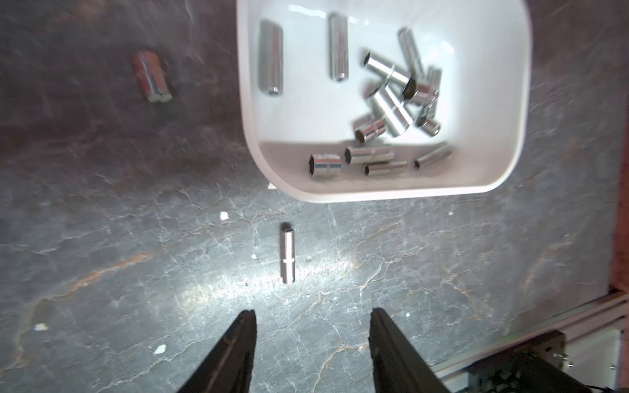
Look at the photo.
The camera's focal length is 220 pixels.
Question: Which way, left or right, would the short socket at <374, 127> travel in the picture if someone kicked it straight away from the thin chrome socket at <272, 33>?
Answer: Right.

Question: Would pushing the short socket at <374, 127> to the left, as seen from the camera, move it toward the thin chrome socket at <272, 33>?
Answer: Yes.

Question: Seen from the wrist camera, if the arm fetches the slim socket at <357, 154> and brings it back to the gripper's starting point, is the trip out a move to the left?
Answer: No.

